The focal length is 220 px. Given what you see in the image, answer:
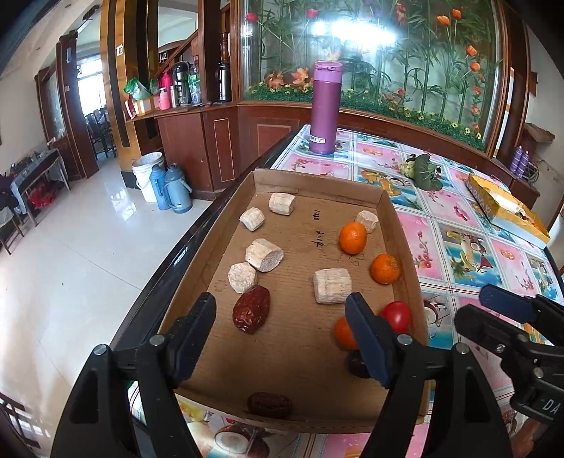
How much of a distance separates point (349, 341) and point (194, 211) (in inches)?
62.78

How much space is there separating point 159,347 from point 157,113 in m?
1.718

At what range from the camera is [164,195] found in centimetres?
145.3

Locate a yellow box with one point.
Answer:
[508, 208]

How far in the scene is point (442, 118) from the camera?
96.1cm

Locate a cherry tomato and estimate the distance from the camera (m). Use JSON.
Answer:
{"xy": [397, 316], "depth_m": 0.156}

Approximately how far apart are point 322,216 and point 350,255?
0.244 feet

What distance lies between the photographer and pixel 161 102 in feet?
4.035

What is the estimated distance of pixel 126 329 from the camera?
165mm

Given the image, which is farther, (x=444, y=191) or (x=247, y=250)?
(x=444, y=191)

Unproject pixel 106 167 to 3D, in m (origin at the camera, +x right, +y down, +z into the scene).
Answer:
(-2.717, -1.084, 2.430)

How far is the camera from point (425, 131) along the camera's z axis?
38.76 inches

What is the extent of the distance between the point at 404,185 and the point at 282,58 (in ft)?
3.963

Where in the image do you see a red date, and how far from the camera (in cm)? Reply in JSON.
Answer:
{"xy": [252, 314], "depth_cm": 16.2}

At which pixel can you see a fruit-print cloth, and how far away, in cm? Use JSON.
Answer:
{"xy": [458, 247], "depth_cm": 25.6}

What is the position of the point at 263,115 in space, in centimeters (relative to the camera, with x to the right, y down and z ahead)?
(-11.4, -77.6, 122.9)

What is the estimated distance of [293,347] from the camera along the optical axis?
0.164 metres

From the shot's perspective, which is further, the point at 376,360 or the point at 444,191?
the point at 444,191

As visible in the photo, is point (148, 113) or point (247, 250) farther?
point (148, 113)

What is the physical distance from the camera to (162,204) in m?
1.511

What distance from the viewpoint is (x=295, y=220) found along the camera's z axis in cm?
28.1
